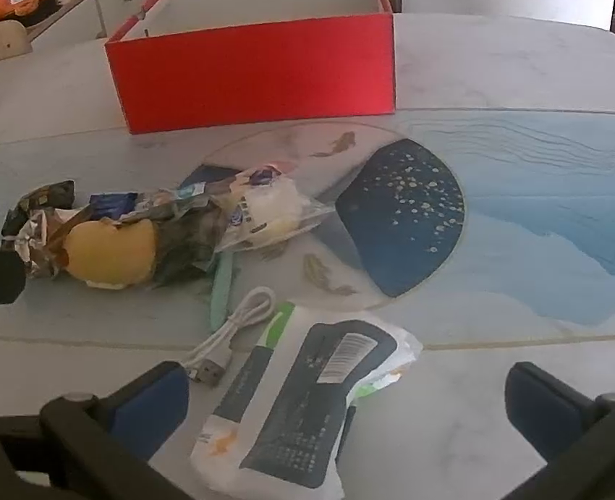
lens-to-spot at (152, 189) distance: 47 cm
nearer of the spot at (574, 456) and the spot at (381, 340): the spot at (574, 456)
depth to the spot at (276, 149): 50 cm
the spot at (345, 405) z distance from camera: 23 cm
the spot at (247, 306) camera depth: 35 cm
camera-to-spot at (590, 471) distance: 6 cm
